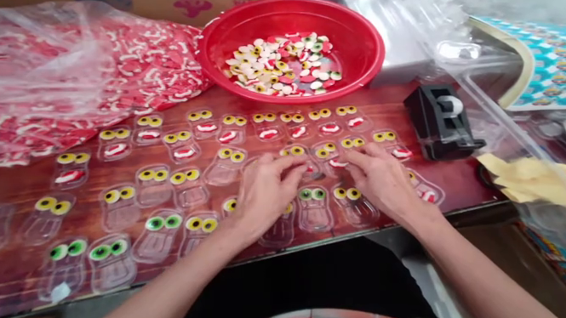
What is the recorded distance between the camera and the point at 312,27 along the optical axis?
1.625 ft

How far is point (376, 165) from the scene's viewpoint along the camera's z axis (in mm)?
328

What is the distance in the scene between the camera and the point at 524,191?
1.215 feet

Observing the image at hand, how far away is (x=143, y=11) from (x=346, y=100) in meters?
0.476

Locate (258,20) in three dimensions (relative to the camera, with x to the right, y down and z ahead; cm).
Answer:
(-5.0, -35.6, 46.3)

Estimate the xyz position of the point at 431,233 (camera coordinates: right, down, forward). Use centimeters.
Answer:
(16.1, 10.4, 30.6)

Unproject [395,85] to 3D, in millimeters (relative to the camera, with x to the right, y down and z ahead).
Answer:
(220, -187, 480)

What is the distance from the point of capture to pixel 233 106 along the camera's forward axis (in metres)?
0.475

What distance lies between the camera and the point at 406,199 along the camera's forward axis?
0.323m

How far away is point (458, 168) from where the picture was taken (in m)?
0.431

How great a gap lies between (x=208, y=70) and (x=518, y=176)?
1.670 feet

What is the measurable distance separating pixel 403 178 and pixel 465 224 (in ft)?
1.224

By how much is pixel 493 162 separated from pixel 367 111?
8.73 inches

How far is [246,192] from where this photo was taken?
33.4cm

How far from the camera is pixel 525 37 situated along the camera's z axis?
0.351m

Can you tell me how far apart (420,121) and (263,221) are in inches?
12.37

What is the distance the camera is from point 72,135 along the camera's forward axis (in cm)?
43.1

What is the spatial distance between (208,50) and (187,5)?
19.9 cm
